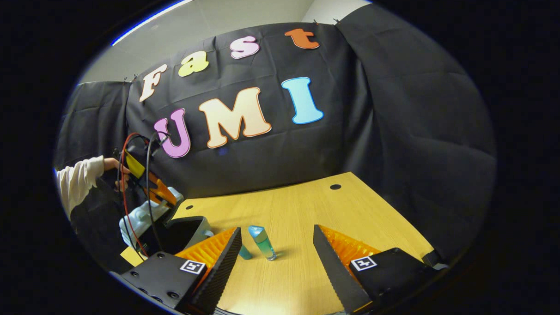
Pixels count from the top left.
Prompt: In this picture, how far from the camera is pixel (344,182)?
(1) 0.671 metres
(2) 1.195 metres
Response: 1

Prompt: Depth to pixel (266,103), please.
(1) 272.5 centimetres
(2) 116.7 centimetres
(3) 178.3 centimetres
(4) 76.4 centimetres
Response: 4

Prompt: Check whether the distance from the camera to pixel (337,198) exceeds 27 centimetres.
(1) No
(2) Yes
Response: 2

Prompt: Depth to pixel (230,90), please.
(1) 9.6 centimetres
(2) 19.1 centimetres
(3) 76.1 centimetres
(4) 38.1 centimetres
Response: 3

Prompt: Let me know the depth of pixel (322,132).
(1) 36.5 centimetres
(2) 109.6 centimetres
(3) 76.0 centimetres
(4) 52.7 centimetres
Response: 3

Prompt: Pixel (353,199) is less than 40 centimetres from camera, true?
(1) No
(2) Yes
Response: 1

